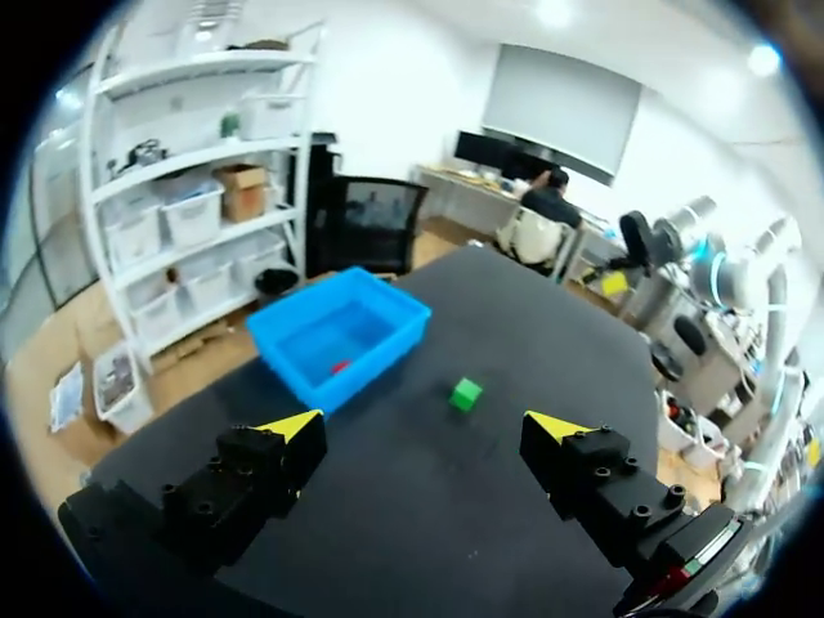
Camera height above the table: 0.31 meters.
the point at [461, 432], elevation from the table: 0.00 meters.
